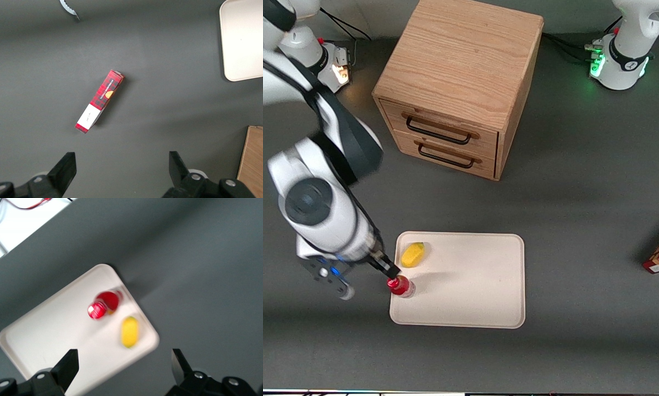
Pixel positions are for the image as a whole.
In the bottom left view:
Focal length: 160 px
**Question:** Figure out whether the bottle at <103, 306> or the spot at pixel <151, 231> is nearer the camera.
**Answer:** the bottle at <103, 306>

**Question:** Depth to the tray at <49, 342>, please. Give it in millimeters.
**Answer:** 438 mm

**Question:** How far does the spot at pixel <174, 224> lie from the point of view of this shot (millimeters)?
**Answer:** 411 mm

**Question:** Depth estimate for the spot at pixel <91, 307>, please. Give it in millimeters.
**Answer:** 295 mm

**Question:** The spot at pixel <100, 206> is how far from the camera (millimeters)?
**Answer:** 404 mm

**Question:** Judging from the image, how far is the bottle at <103, 306> from the tray at <49, 342> (millimeters)?
**Answer:** 252 mm

**Question:** What is the distance between the camera and the spot at pixel <222, 369> (millimeters)?
**Answer:** 452 mm

